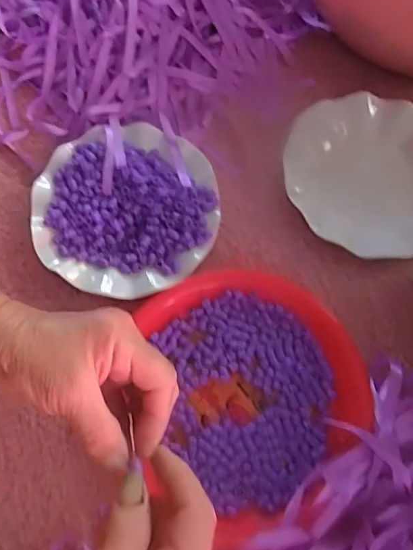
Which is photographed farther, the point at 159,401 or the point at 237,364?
the point at 237,364

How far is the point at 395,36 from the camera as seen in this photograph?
517mm

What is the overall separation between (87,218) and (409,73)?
409 millimetres

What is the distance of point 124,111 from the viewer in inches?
20.47

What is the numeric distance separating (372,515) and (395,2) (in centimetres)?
47.6

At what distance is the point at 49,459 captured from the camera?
43.2 centimetres

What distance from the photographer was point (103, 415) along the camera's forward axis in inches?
10.83

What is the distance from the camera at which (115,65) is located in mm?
526

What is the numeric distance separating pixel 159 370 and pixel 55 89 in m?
0.382

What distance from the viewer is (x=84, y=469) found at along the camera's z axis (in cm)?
43.4

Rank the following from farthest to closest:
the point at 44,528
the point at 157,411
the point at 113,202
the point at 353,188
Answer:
the point at 353,188 → the point at 113,202 → the point at 44,528 → the point at 157,411

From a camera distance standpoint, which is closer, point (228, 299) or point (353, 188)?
point (228, 299)

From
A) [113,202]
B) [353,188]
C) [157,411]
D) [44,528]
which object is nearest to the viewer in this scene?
[157,411]

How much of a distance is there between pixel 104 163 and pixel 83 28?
0.568ft

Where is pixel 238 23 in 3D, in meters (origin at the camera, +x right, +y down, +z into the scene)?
(0.036, -0.288, 0.538)

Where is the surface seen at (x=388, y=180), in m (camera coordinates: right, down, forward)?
(0.200, -0.105, 0.536)

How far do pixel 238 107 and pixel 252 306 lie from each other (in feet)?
0.786

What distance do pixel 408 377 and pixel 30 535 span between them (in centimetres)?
36.1

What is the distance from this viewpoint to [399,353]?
0.470m

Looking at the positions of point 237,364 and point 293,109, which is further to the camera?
point 293,109

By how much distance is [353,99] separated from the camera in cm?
53.4

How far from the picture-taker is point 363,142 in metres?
0.541

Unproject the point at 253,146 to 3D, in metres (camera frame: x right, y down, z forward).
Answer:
(0.053, -0.147, 0.543)
